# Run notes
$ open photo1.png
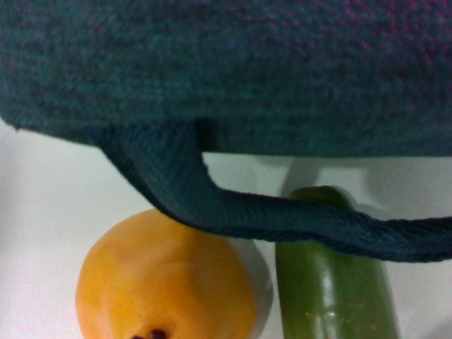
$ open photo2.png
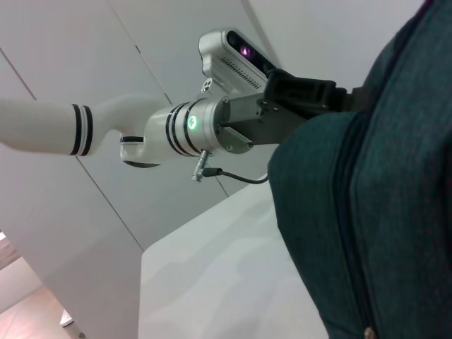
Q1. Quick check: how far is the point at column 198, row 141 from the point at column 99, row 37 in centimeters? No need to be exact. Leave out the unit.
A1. 96

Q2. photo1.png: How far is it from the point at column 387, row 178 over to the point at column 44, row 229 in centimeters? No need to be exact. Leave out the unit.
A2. 18

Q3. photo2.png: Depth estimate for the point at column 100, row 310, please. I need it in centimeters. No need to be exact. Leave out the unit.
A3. 158

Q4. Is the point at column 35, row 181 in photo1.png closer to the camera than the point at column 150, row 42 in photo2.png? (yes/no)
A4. Yes

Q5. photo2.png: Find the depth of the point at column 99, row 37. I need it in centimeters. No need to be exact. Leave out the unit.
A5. 124

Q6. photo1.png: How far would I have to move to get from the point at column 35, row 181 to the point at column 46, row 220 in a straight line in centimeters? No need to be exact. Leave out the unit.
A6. 2

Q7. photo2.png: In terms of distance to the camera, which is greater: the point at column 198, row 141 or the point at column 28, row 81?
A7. point at column 28, row 81

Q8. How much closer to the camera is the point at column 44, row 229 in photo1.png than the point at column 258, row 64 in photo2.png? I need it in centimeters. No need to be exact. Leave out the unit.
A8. 21

